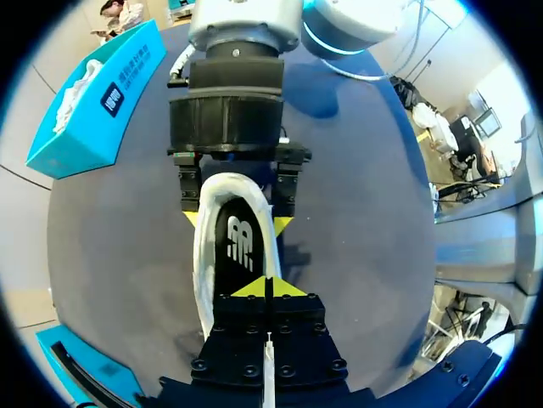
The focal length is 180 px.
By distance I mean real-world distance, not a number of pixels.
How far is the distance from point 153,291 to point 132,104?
362mm

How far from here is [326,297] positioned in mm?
224

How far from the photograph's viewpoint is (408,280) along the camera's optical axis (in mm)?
238

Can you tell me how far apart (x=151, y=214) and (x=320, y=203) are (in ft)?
0.815

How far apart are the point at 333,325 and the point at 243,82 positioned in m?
0.308

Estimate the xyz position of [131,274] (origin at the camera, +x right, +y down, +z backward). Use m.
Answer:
(-0.214, 0.103, -0.203)

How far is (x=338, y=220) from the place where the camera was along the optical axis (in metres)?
0.246

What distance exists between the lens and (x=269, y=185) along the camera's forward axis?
9.73 inches

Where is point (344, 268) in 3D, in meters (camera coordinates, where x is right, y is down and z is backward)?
(0.108, 0.086, -0.234)

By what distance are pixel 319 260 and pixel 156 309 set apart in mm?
254

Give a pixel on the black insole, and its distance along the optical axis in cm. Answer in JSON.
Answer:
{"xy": [242, 247], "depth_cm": 18.8}

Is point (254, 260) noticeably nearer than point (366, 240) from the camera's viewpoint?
Yes

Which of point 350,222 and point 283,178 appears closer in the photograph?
point 283,178

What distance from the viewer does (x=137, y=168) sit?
0.235 m

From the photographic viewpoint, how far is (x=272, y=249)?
0.137m

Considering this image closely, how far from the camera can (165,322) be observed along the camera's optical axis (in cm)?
19.6

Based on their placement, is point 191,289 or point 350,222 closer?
point 191,289

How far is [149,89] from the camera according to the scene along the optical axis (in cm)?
26.8
